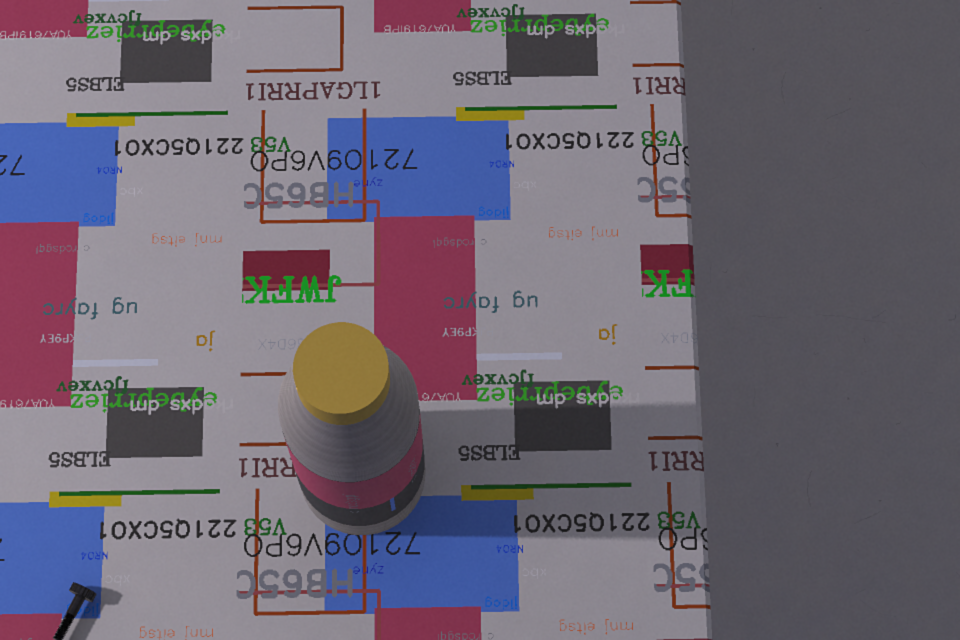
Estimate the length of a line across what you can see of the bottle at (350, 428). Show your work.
Real span ≈ 4.5 cm
Edge pixels: (285, 439), (420, 417)
Span in pixels = √((420 − 285)² + (439 − 417)²) = 137 px
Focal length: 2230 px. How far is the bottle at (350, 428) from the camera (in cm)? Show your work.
Distance from the camera = focal length × real span / span in pixels = 2230 × 4.5 / 137 = 73.2 cm
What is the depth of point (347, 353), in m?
0.696
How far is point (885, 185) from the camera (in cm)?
153.6
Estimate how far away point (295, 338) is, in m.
0.837
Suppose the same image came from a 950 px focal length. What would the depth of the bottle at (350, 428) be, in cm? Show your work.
Distance from the camera = focal length × real span / span in pixels = 950 × 4.5 / 137 = 31.2 cm
